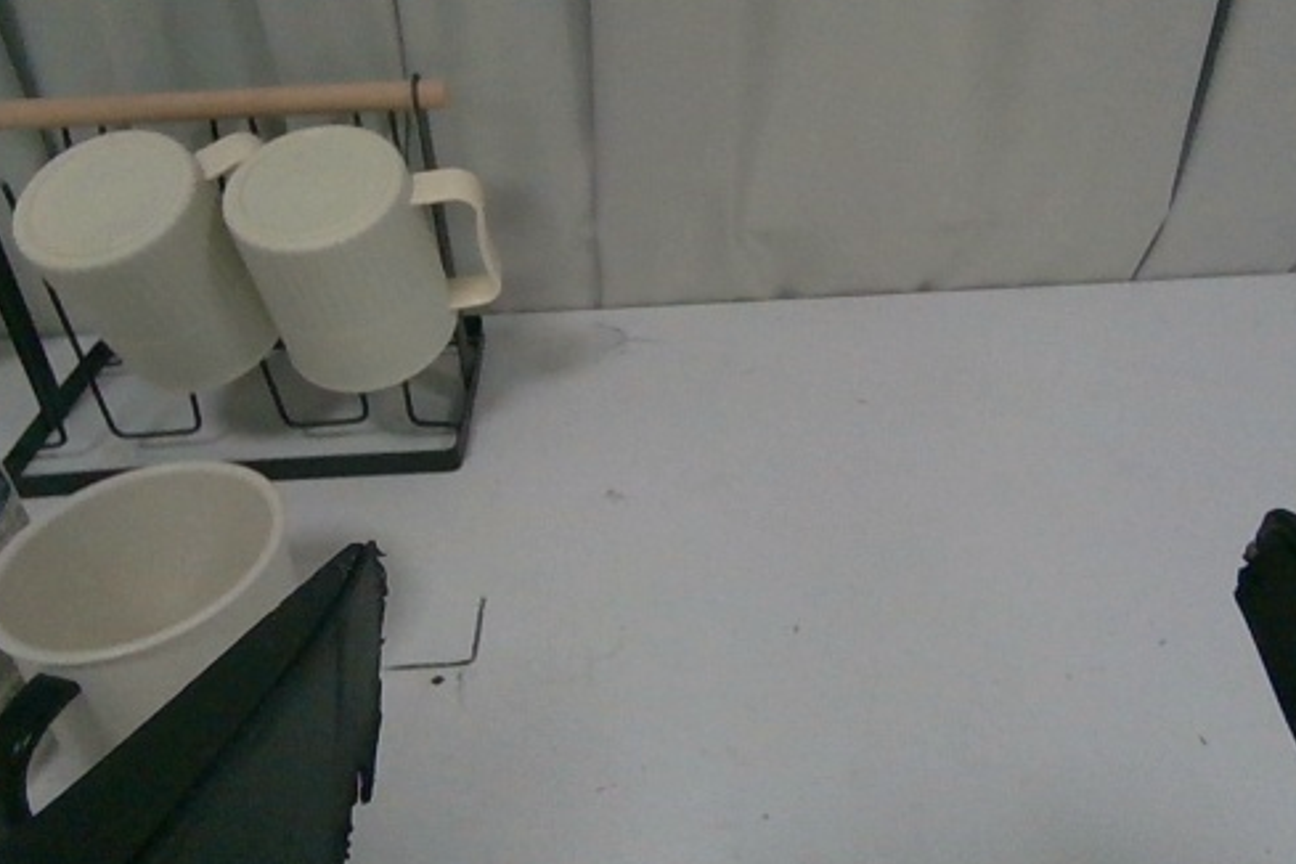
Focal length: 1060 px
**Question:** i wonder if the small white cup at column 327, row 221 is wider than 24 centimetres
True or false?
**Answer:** false

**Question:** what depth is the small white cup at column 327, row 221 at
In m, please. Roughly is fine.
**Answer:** 0.42

